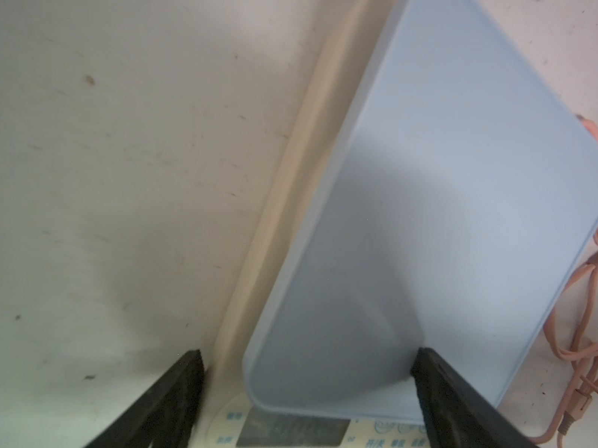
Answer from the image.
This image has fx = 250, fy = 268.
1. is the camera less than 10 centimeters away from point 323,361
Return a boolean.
true
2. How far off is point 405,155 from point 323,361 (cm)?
roughly 6.5 centimeters
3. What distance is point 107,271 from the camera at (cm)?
roughly 8.5 centimeters
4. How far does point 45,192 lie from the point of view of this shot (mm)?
roughly 76 millimeters
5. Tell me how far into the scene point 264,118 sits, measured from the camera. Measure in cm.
roughly 8.7 centimeters
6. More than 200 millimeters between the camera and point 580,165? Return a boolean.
false
